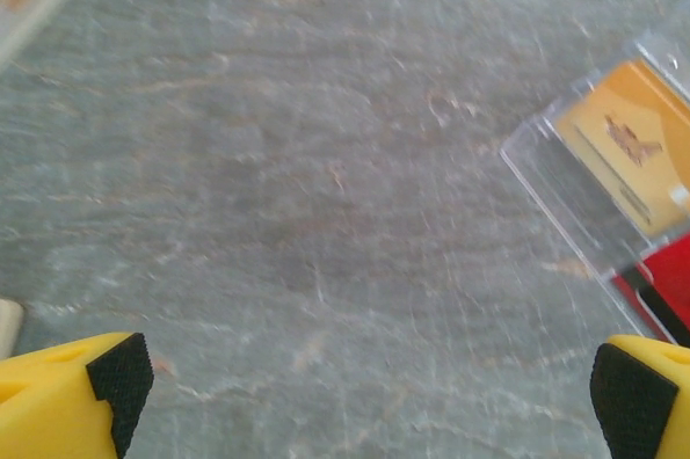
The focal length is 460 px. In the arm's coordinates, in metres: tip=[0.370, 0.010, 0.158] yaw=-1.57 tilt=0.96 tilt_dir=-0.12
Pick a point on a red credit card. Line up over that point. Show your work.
Red credit card: at (684, 289)
Where the gripper would land: (325, 400)
Gap right in the picture ≈ 0.184 m
Gap up in the picture ≈ 0.052 m
Picture right, in the arm's axes = (cos(yaw), sin(yaw)) = (cos(-1.57), sin(-1.57)) = (0.001, -1.000)
Picture up, in the arm's axes = (-sin(yaw), cos(yaw)) = (1.000, 0.001)
Move = gap right × picture right + gap up × picture up = 0.184 × (0.001, -1.000) + 0.052 × (1.000, 0.001) = (0.052, -0.184) m
New position = tip + move = (0.370, 0.010) + (0.052, -0.184) = (0.422, -0.174) m
Length of the move = √(0.052² + (-0.184)²) = 0.191 m
Lined up to begin with (within 0.02 m)? 0.191 ≥ 0.02, so no
